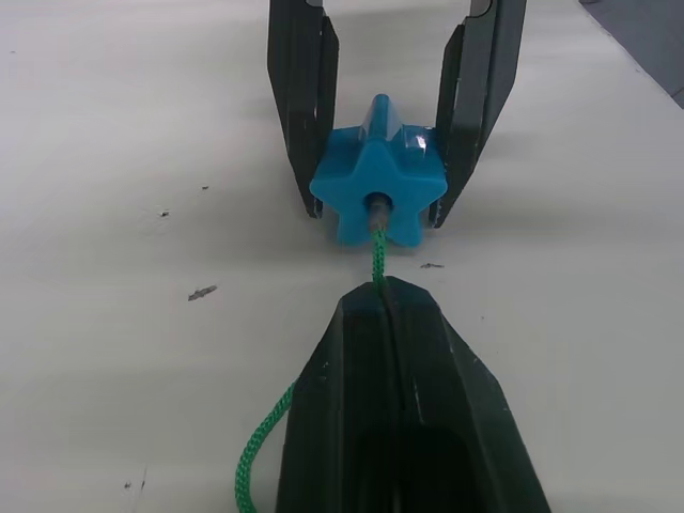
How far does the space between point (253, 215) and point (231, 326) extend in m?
0.040

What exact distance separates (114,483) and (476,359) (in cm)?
7.7

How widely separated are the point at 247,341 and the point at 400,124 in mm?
69

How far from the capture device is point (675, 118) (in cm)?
15.3

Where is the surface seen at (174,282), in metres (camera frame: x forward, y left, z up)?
(0.118, 0.047, -0.008)

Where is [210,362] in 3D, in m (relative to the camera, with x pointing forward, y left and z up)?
(0.101, 0.032, -0.026)

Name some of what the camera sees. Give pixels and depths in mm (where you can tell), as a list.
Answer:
- green lace (250, 448)
- blue star-shaped block (376, 199): 108 mm

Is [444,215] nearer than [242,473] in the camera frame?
No

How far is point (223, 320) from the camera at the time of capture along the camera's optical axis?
0.356 ft

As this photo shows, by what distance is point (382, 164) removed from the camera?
99 millimetres

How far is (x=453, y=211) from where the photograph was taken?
0.422ft

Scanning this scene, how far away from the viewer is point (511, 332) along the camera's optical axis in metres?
0.101

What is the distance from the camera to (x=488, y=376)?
0.067 meters

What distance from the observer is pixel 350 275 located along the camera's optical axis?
11.5 cm

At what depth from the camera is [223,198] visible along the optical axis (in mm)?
138

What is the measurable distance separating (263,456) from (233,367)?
22mm

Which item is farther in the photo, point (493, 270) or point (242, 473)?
point (493, 270)
